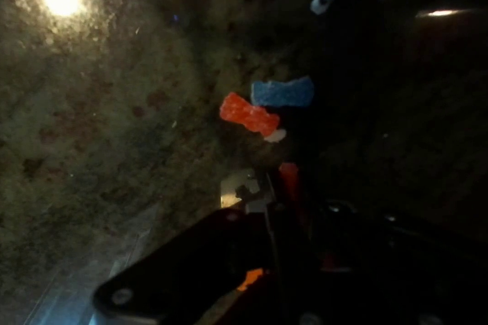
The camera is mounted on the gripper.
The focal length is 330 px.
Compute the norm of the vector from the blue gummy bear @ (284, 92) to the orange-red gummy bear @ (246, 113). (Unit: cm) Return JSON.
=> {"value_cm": 2.0}
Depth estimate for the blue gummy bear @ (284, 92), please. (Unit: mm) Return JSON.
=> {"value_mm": 159}
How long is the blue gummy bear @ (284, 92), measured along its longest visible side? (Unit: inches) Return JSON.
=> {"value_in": 1.2}
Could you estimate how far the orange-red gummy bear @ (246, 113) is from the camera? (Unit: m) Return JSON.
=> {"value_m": 0.159}
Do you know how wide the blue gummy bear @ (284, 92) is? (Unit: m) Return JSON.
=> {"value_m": 0.012}
